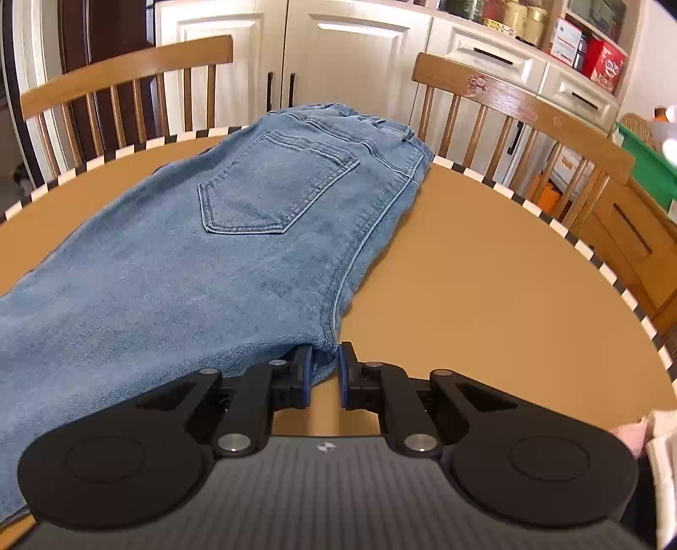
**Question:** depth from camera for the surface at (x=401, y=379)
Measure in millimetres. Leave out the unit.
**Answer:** 86

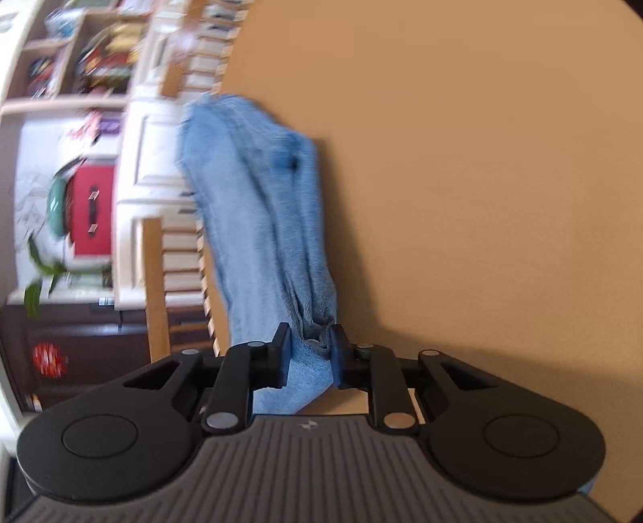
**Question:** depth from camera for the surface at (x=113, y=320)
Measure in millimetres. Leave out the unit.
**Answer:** 1509

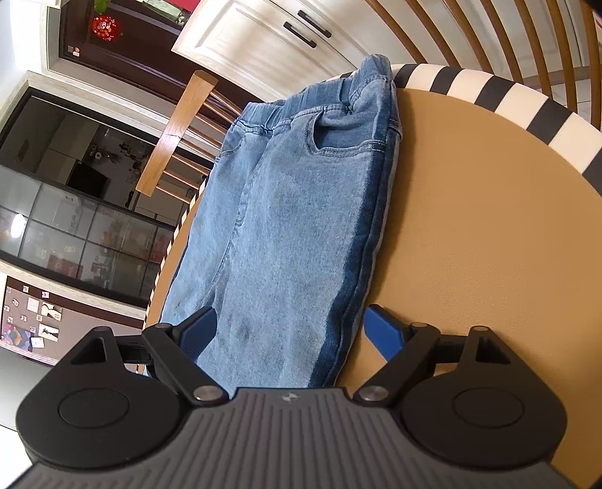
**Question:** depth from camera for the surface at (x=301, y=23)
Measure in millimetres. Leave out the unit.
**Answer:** 711

